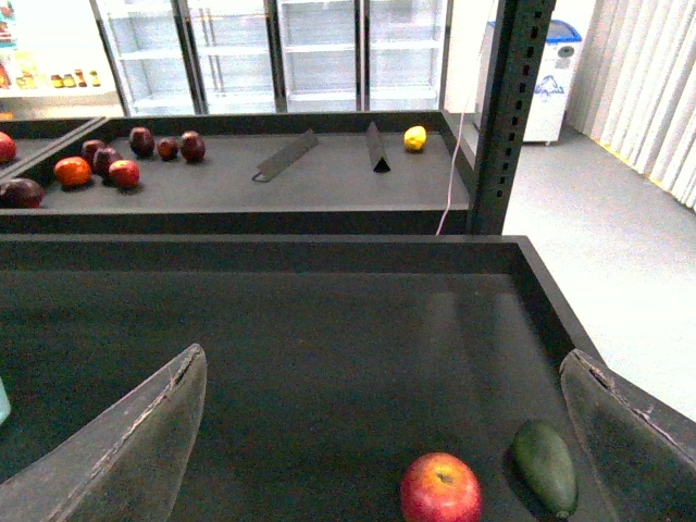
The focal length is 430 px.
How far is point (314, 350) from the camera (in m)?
0.653
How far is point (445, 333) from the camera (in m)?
0.682
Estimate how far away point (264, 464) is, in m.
0.498
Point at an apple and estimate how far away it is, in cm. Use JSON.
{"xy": [440, 489], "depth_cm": 40.8}
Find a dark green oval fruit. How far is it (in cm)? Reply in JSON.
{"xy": [544, 465], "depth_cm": 45.0}
